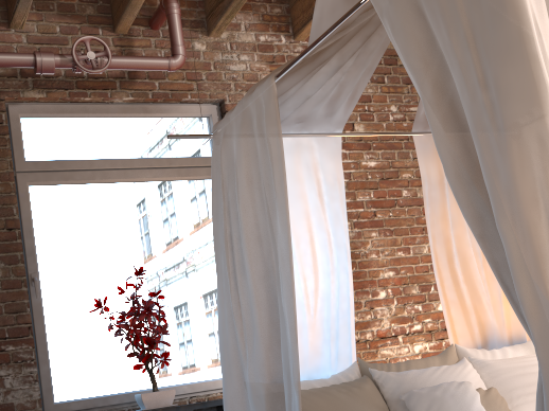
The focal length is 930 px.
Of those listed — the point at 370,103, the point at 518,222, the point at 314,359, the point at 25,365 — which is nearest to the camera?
the point at 518,222

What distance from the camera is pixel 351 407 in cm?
416

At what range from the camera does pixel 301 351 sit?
14.5 feet

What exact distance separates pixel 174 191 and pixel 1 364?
145cm

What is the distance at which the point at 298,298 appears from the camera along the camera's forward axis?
4496mm

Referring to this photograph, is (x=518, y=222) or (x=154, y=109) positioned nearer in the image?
(x=518, y=222)

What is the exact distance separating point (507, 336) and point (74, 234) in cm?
254

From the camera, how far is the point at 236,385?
166 inches

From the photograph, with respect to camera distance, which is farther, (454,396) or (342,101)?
(342,101)

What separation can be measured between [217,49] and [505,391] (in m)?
2.88

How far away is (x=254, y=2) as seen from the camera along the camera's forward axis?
6.25 metres

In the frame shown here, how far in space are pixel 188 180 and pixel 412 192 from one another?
1.56m

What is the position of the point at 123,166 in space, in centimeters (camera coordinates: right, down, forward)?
(-89, -22, 575)

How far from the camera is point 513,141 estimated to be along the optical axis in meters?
2.46

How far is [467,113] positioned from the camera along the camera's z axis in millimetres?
2654

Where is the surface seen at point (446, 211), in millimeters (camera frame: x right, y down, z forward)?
(914, 29, 4924)

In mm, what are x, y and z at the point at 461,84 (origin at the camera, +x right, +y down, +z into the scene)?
(532, -345, 2668)

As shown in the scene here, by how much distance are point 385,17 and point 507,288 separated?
0.98 metres

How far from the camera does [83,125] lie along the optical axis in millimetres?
5734

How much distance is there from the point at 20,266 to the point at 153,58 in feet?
4.48

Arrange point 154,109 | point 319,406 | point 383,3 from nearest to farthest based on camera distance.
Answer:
point 383,3 → point 319,406 → point 154,109

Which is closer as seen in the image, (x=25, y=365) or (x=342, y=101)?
(x=342, y=101)

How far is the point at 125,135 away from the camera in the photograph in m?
5.82
